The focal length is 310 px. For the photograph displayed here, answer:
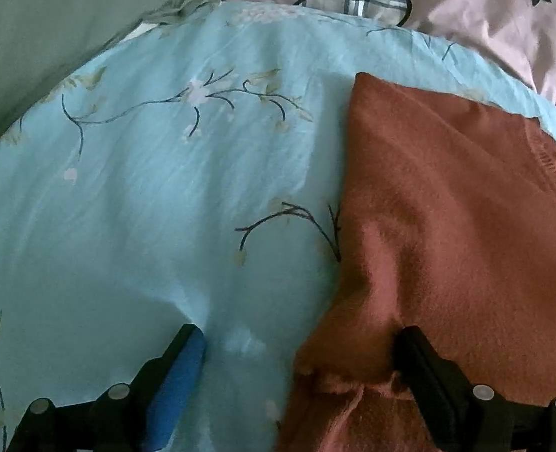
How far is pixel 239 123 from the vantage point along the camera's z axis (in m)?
0.182

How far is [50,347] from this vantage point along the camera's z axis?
9.6cm

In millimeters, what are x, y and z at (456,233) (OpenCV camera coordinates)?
(90, 2, 137)

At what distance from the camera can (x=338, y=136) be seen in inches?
7.11

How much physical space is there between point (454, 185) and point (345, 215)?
79mm

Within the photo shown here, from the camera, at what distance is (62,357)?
3.72 inches

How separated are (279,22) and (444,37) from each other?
0.202m

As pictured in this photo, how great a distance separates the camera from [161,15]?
0.278 meters

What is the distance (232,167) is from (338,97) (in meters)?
0.100

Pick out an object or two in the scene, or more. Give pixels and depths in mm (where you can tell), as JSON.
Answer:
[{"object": "grey-green pillow", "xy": [7, 22]}, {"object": "light blue floral sheet", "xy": [147, 192], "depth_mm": 149}, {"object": "rust-orange knit garment", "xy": [482, 232], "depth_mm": 143}]

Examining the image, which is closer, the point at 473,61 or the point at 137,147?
the point at 137,147

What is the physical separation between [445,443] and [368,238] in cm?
8.4

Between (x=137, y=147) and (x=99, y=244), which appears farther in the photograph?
(x=137, y=147)

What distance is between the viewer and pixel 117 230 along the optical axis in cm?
13.5

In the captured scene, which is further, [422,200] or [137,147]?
[137,147]

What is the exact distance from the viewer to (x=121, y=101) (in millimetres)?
197

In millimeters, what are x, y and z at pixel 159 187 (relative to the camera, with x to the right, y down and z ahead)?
(-62, -21, 152)

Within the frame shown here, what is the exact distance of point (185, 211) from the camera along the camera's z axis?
0.143 meters
